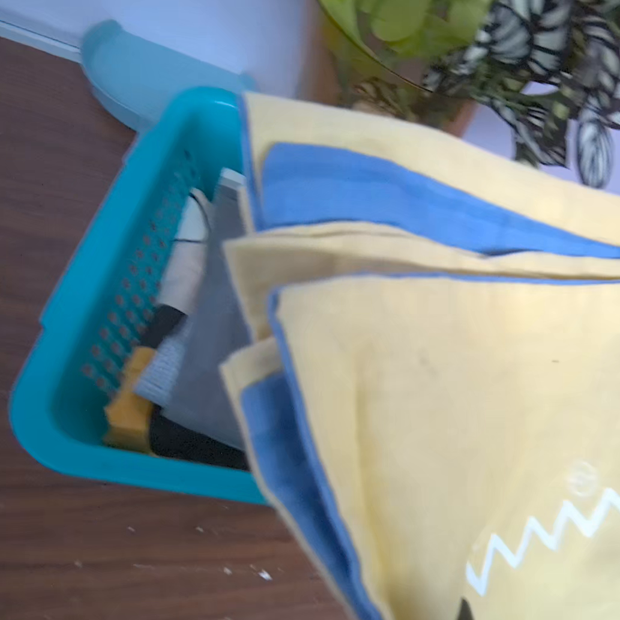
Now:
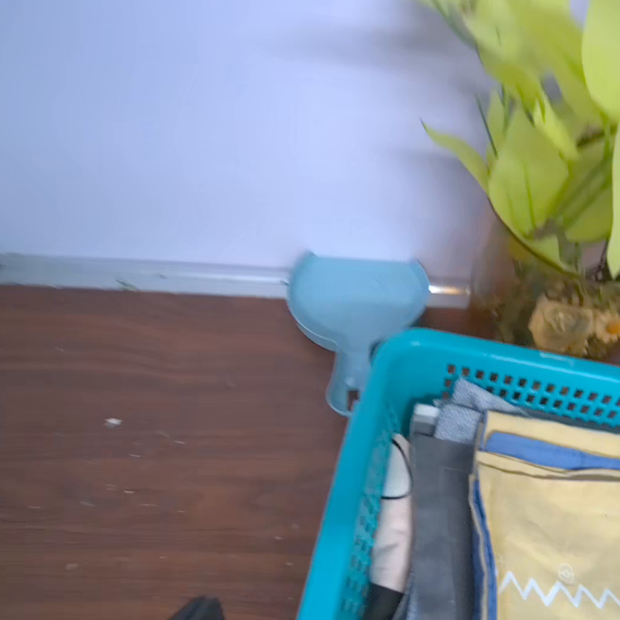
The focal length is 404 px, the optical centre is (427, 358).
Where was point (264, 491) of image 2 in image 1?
[39, 247]
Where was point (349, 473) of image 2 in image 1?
[131, 184]
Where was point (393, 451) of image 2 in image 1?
[190, 203]
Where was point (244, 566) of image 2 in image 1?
[8, 310]
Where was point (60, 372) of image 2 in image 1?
out of view
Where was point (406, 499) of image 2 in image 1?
[202, 244]
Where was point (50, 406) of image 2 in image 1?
out of view
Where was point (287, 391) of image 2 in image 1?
[75, 159]
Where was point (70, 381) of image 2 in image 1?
out of view
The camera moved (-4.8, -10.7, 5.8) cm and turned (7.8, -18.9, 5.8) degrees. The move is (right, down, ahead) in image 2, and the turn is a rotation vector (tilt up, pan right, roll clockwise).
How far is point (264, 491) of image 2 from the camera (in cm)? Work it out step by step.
In image 1: (39, 247)
Lens distortion: small, but non-square pixels can throw off triangulation
Depth by eye ≈ 32.5 cm
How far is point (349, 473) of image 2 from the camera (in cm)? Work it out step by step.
In image 1: (131, 184)
Lens distortion: small, but non-square pixels can throw off triangulation
Depth by eye ≈ 23.2 cm
